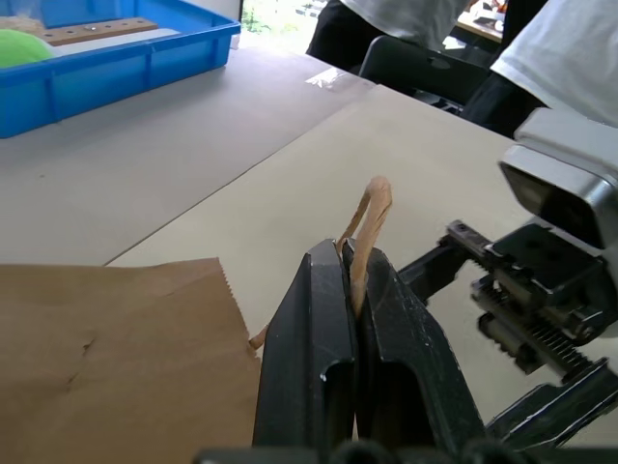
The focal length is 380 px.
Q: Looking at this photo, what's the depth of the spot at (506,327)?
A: 172 millimetres
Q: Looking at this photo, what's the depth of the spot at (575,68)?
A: 649 millimetres
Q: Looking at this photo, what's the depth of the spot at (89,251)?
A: 252 millimetres
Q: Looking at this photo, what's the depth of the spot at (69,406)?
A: 175 millimetres
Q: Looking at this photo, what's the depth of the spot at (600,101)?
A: 644 millimetres
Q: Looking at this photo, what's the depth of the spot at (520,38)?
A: 721 millimetres
